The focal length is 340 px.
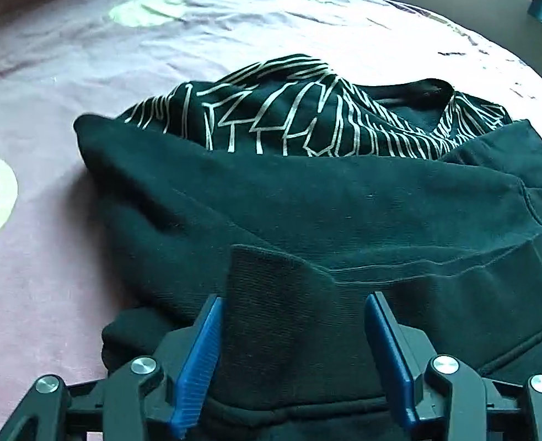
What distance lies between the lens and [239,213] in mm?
185

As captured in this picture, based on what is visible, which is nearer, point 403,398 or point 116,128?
point 403,398

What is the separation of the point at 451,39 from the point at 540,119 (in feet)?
0.785

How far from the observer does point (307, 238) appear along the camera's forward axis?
0.186m

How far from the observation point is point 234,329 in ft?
0.414

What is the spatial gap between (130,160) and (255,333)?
0.369 feet

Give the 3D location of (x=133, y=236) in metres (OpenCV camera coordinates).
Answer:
(-0.064, 0.007, 0.149)

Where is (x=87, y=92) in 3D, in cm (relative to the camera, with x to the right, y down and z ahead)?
(-16.0, -11.0, 25.0)

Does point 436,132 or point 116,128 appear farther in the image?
point 436,132

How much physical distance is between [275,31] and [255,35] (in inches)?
1.21

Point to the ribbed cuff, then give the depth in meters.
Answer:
(274,300), 0.131 meters

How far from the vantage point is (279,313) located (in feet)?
0.428

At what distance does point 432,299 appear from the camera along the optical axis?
14.9cm

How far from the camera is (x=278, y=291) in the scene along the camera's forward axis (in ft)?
0.435

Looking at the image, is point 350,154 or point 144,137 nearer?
point 144,137

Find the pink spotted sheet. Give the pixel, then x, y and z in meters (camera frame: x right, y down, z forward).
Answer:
[20,91], at (-0.235, -0.118, 0.236)

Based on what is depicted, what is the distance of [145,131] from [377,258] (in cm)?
15.4

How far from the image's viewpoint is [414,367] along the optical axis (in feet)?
0.241

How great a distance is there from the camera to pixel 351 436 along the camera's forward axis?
0.121m
